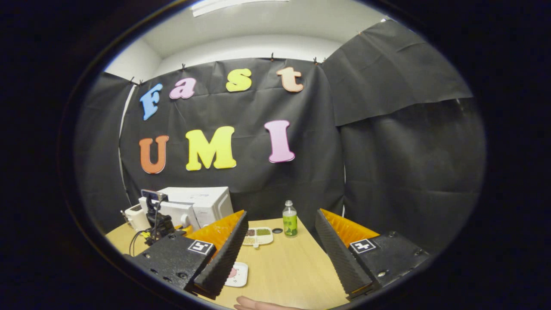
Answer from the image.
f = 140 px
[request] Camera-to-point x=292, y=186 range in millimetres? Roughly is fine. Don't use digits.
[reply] Nine hundred forty-three millimetres
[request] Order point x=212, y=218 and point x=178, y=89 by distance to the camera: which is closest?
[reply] Point x=212, y=218
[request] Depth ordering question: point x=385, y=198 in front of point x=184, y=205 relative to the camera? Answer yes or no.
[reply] No
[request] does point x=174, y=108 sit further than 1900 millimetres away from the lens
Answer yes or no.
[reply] No
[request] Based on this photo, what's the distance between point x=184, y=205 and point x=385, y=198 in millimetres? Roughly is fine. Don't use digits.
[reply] One thousand three millimetres
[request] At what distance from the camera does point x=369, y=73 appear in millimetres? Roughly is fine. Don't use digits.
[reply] Five hundred sixty-five millimetres
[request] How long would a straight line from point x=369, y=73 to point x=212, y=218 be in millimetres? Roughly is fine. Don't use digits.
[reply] One thousand two hundred two millimetres
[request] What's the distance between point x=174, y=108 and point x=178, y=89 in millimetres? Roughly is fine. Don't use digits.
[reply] Two hundred eleven millimetres
